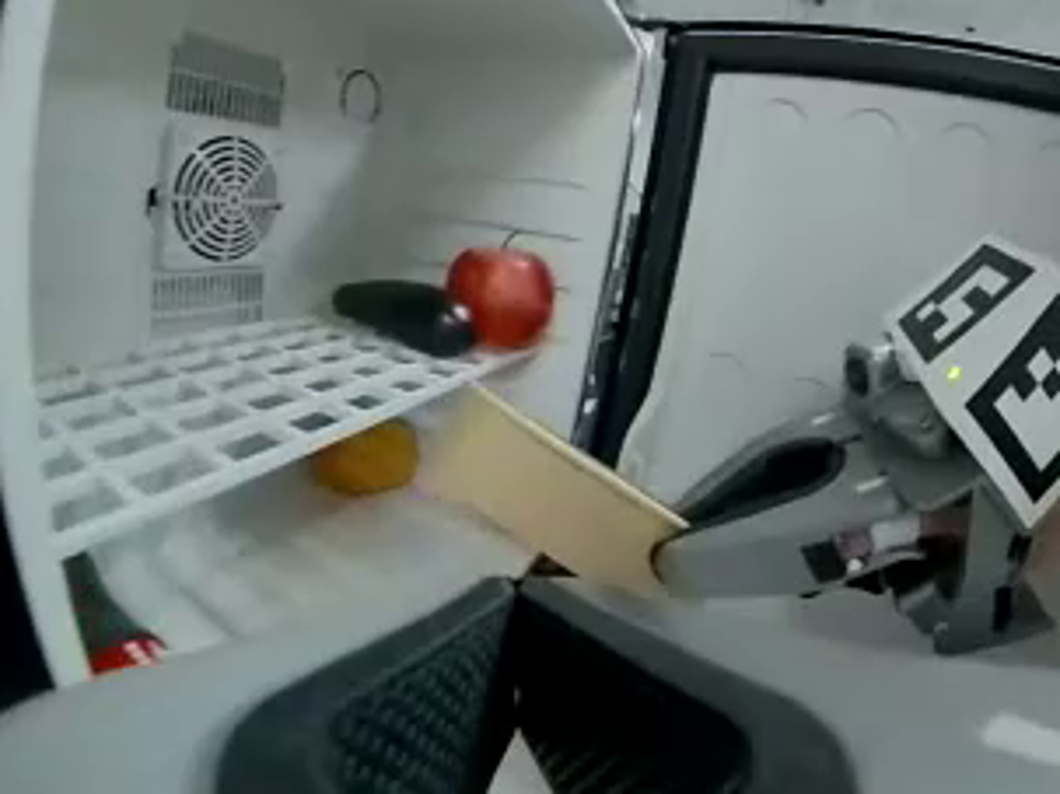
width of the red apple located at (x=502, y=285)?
around 68 mm
